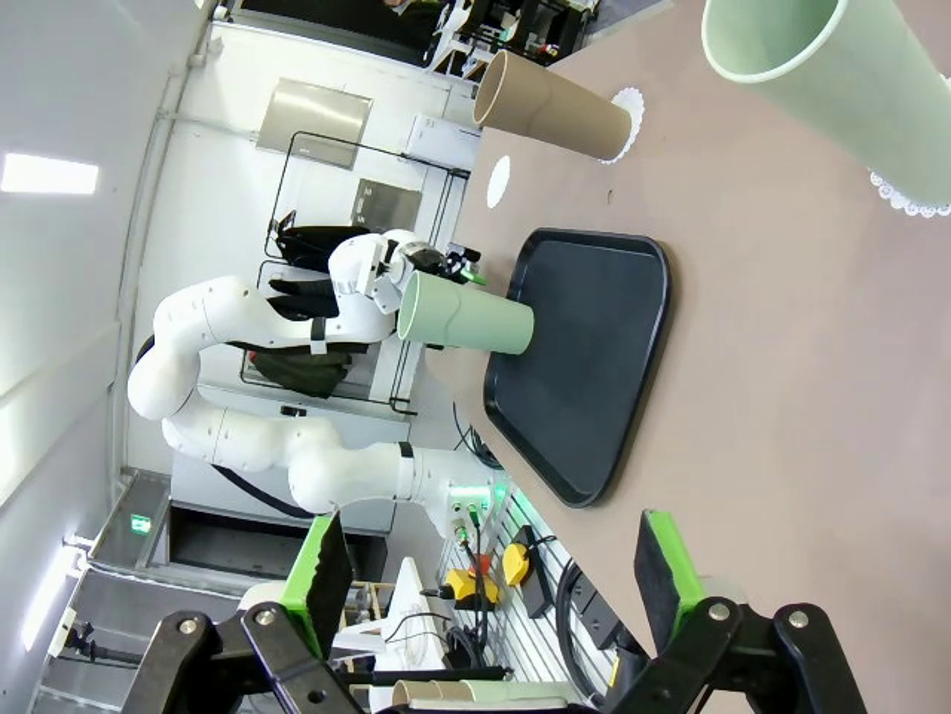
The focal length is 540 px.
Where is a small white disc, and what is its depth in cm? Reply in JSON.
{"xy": [501, 179], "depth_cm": 89.3}
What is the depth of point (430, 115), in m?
4.006
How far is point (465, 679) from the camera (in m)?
0.681
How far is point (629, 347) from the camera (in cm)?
48.1
